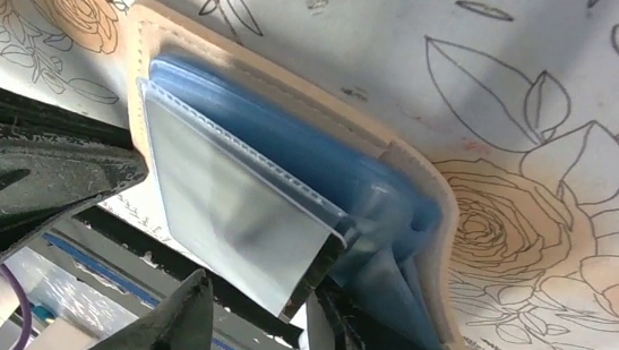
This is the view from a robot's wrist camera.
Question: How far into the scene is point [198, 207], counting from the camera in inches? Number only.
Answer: 5.5

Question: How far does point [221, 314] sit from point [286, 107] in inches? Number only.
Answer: 6.7

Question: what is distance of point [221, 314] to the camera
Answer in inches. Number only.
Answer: 9.5

